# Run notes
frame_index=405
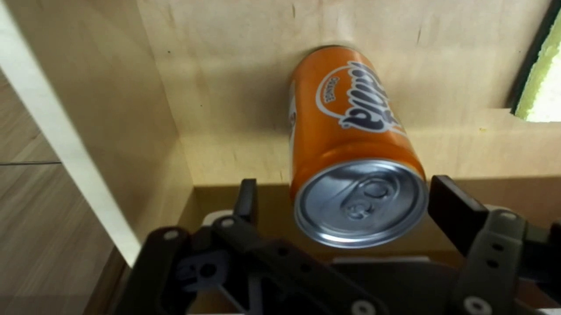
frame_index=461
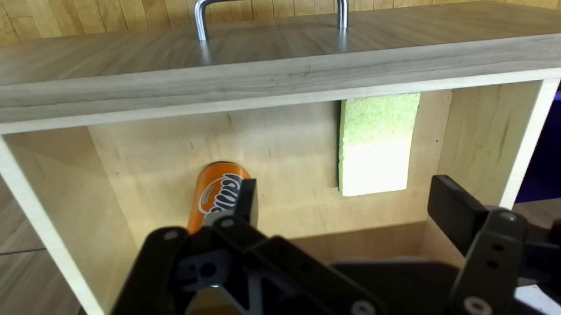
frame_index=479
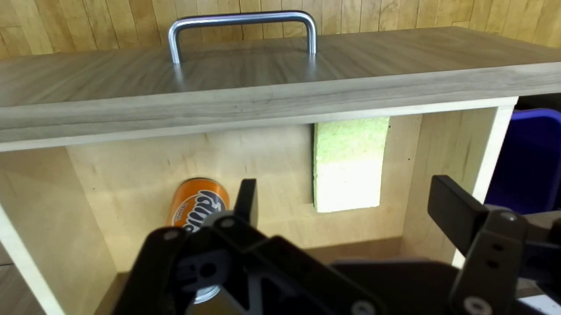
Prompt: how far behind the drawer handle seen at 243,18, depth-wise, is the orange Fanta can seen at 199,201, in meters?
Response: 0.061 m

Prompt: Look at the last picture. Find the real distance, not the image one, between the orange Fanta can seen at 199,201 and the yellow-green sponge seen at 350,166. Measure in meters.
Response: 0.148 m

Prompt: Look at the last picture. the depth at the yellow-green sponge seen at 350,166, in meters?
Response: 0.315 m

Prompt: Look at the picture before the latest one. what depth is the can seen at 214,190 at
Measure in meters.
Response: 0.276 m

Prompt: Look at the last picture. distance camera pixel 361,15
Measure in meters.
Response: 0.937 m

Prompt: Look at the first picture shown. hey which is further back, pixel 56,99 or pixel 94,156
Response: pixel 94,156

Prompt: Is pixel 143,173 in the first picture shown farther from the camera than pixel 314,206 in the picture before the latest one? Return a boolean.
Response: false

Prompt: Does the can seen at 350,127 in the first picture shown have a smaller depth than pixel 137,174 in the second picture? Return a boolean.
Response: true

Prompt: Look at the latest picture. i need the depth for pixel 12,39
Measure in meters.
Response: 0.857 m

